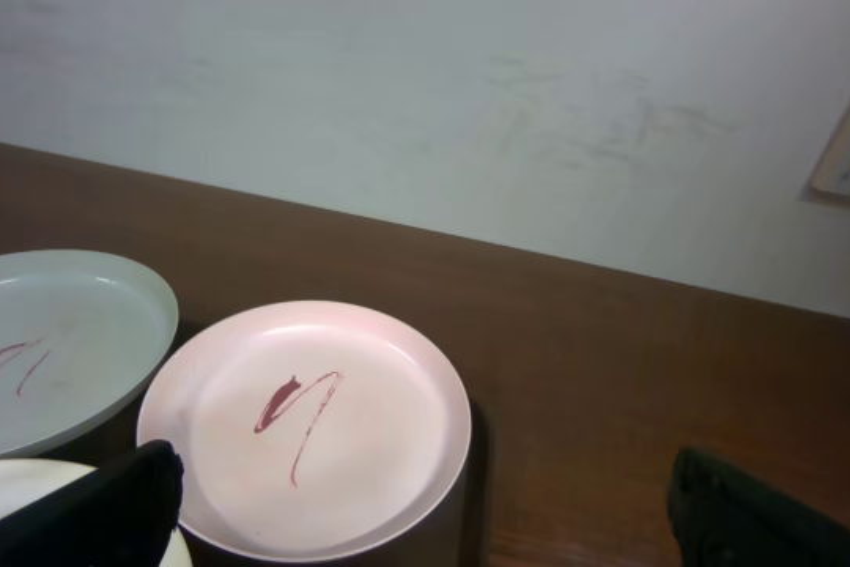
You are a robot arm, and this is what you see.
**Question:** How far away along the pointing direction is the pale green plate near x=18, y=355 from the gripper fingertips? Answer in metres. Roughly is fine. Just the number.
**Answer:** 0.20

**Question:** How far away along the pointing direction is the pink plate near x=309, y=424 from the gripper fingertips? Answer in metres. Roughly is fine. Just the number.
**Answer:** 0.17

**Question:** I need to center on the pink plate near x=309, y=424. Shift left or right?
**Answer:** left

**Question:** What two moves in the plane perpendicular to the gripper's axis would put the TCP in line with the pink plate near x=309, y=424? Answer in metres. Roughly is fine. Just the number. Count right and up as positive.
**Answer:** [-0.07, -0.14]

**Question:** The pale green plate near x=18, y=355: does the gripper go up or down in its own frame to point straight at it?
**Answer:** down

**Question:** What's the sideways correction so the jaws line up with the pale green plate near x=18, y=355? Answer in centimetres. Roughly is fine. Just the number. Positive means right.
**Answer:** -26

